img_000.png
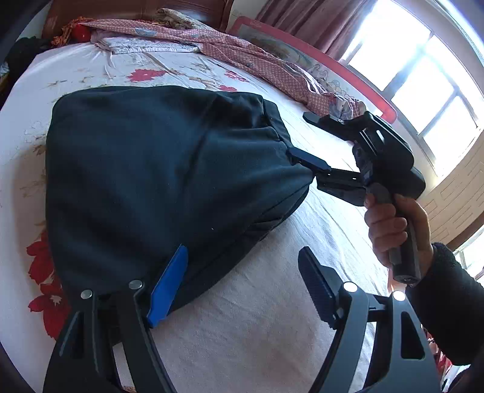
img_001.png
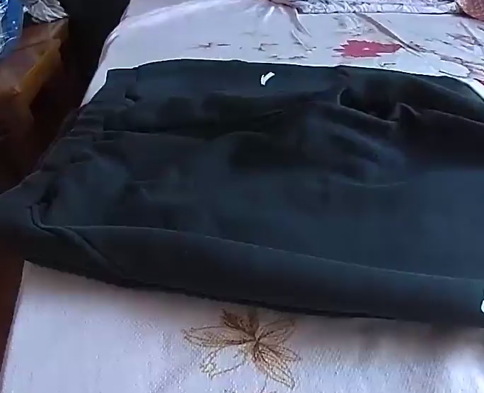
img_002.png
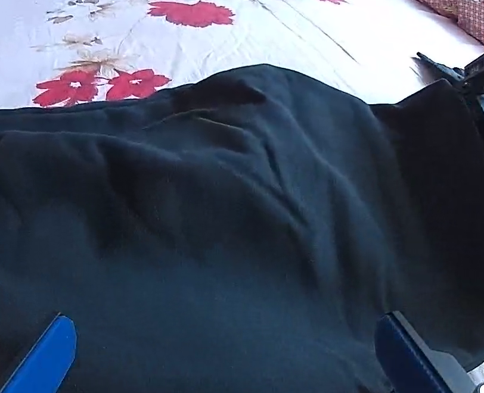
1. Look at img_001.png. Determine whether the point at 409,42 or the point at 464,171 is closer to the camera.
The point at 464,171, I think.
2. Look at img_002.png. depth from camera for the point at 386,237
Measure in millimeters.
219 millimeters from the camera.
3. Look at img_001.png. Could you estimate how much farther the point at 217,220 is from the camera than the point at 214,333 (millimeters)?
Looks like 55 millimeters.
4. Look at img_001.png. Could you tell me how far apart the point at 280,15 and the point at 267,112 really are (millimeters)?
Roughly 592 millimeters.
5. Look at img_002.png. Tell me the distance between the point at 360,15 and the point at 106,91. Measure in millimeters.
464 millimeters or so.
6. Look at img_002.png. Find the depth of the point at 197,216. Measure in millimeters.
The point at 197,216 sits about 176 millimeters away.
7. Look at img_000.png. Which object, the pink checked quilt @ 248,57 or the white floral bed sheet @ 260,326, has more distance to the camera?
The pink checked quilt, it's more distant.
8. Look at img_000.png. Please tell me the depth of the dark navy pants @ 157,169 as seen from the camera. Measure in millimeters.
Approximately 125 millimeters.
